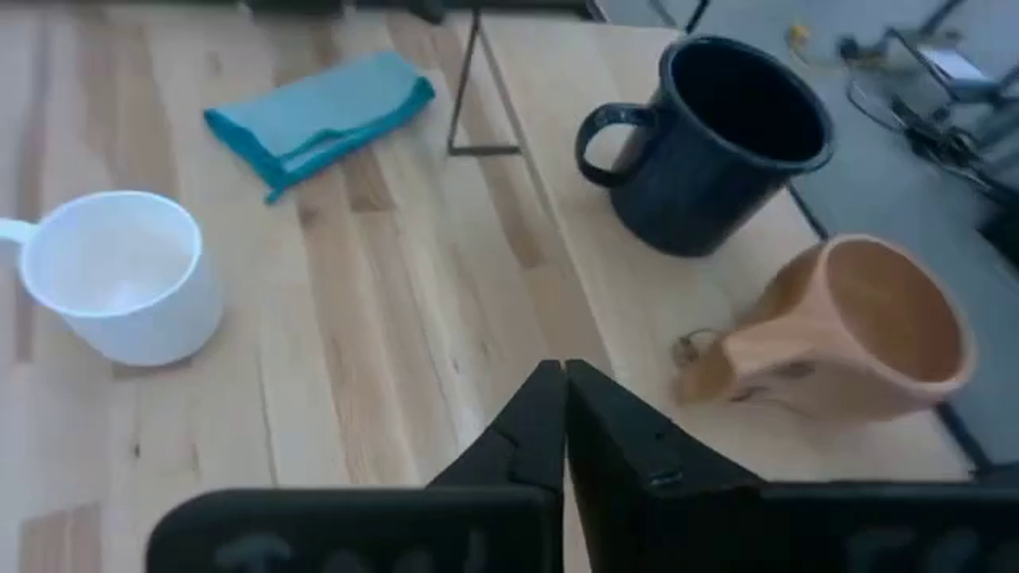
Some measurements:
Tallying items from right to left across the image, does the dark mug seen at (717, 140) get tallied before the white mug seen at (126, 276)? yes
Tap the white mug seen at (126, 276) on its left side, camera view. Does the white mug seen at (126, 276) end up farther or closer, relative to the dark mug seen at (717, 140)? closer
If the camera turned away from the cloth seen at (320, 115) by mistake, from which edge of the view would the cloth seen at (320, 115) leave, left or right? left
